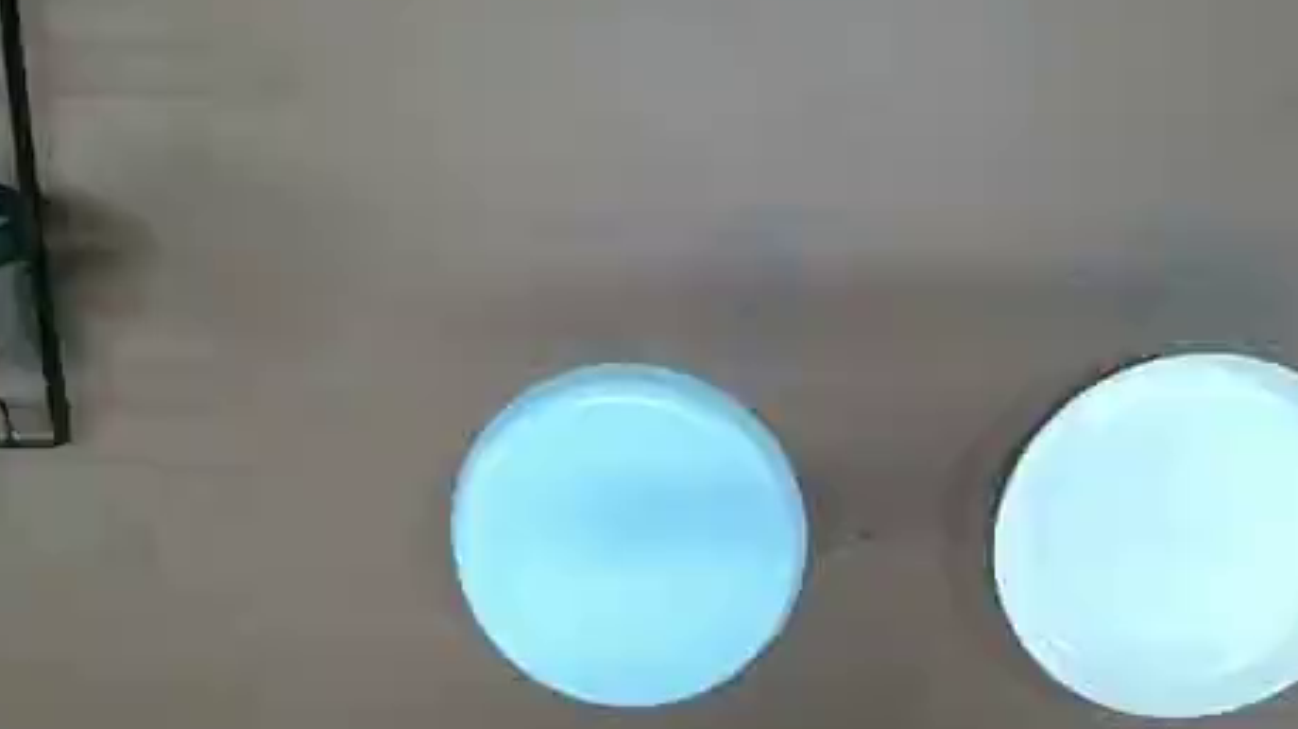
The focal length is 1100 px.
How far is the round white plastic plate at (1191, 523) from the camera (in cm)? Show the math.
True span ≈ 18.6 cm
Opposite edges: (1191, 355), (1191, 716)
Span in pixels = 716 − 355 = 361 px
Distance = focal length × true span ÷ span in pixels = 1100 × 18.6 ÷ 361 = 56.7 cm
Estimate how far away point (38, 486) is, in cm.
58.6
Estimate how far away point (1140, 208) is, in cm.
51.0
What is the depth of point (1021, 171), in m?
0.510
